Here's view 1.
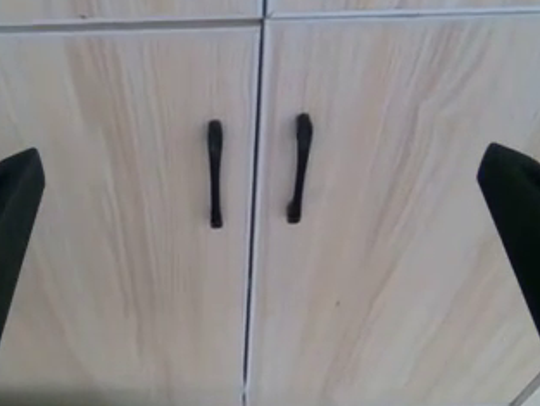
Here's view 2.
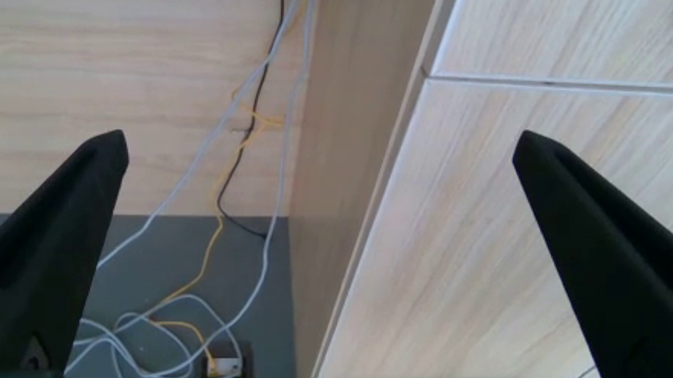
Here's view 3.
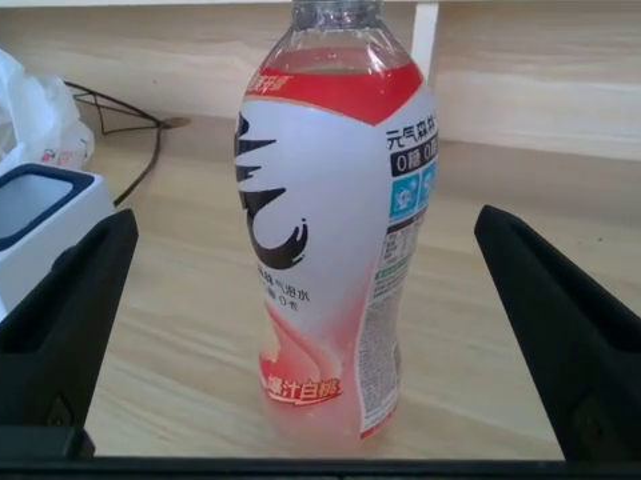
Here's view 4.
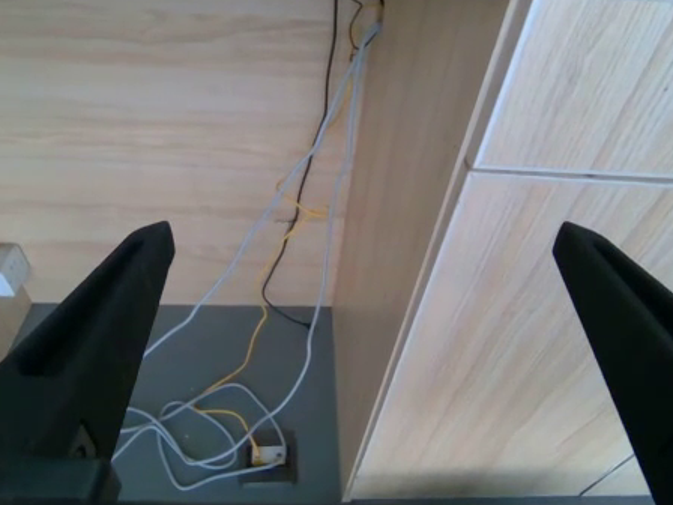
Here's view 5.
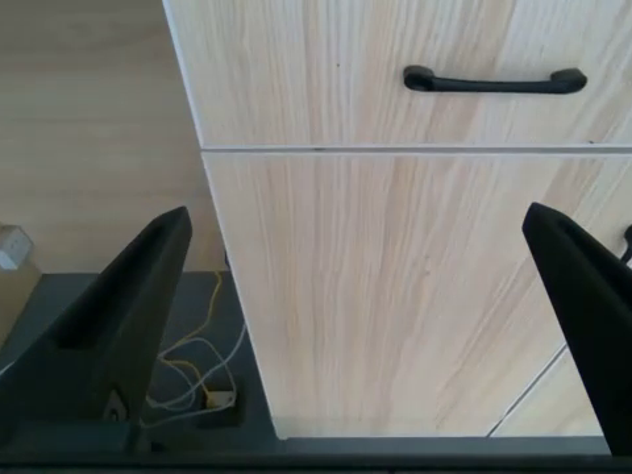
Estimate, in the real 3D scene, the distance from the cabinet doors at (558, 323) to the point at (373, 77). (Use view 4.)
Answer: 43 cm.
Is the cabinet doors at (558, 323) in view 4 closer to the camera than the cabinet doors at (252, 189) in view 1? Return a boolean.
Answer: True
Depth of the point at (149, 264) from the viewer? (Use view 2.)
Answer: 108 cm.
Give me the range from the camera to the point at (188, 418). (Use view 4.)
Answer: 101 cm.
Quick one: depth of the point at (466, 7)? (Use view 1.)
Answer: 44 cm.
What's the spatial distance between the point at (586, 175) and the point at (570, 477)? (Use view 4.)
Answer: 63 cm.
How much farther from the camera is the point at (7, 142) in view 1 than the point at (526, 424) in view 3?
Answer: 26 cm.
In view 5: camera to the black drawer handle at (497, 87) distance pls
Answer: 33 cm.
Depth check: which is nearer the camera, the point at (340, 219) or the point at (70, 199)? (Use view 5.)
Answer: The point at (340, 219).
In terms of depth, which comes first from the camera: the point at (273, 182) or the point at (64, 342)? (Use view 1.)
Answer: The point at (273, 182).
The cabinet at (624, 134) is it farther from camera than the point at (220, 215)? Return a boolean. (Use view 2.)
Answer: False
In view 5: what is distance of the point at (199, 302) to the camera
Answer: 114 cm.
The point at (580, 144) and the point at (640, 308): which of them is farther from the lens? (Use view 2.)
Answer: The point at (580, 144).
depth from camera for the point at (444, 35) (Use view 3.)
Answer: 43 cm.
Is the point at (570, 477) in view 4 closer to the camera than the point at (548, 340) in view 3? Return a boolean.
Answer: False
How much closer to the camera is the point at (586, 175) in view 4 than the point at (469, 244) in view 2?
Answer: 16 cm.
